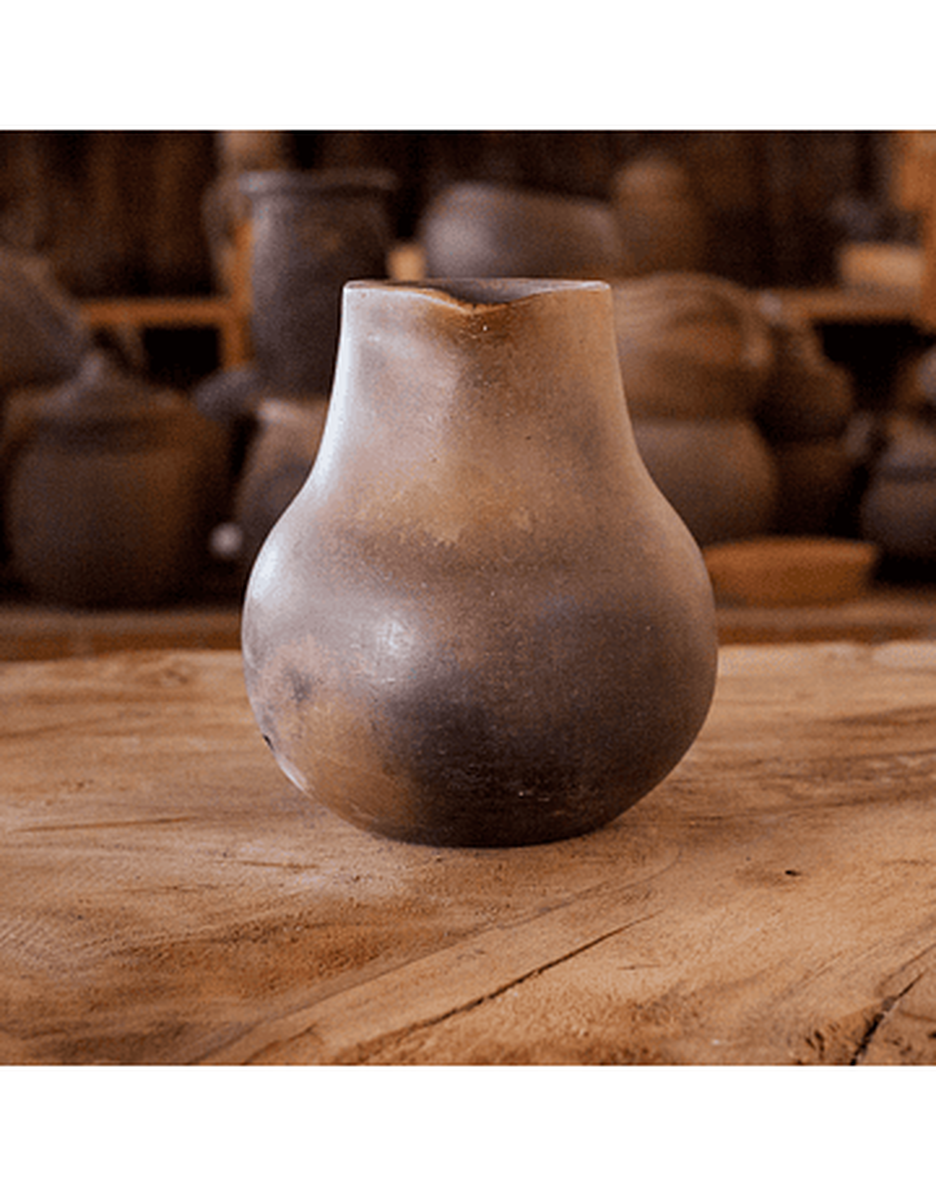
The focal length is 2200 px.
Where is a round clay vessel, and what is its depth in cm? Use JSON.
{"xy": [477, 578], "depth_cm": 84.6}
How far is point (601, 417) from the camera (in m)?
0.882
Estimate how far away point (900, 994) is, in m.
0.790
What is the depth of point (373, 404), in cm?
87.7
